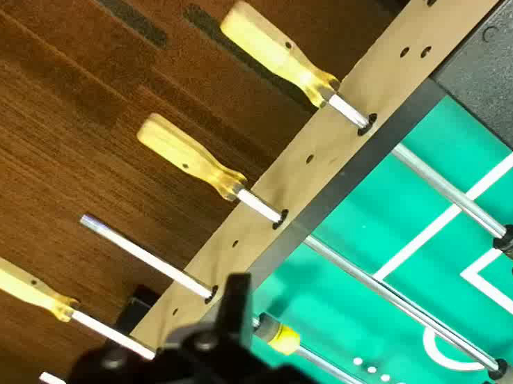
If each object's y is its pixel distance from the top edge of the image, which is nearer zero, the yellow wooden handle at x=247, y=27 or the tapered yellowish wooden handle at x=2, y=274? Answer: the yellow wooden handle
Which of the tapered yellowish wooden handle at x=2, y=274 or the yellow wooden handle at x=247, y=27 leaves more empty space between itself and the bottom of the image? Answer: the yellow wooden handle
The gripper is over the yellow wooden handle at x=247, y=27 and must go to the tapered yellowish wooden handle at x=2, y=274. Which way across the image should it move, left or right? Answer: left
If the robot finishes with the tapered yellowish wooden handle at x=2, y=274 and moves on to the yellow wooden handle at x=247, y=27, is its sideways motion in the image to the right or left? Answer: right
